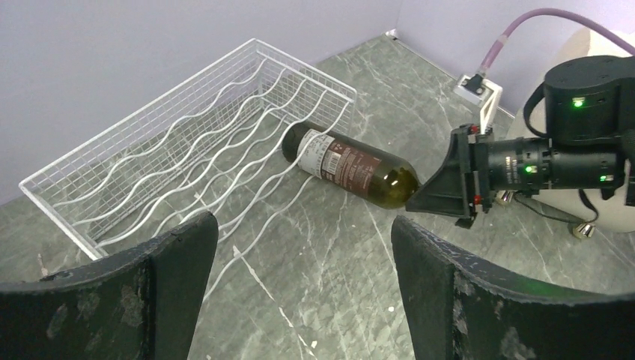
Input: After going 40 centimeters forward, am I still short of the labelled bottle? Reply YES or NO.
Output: NO.
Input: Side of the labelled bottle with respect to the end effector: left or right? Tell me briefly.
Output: Hmm, right.
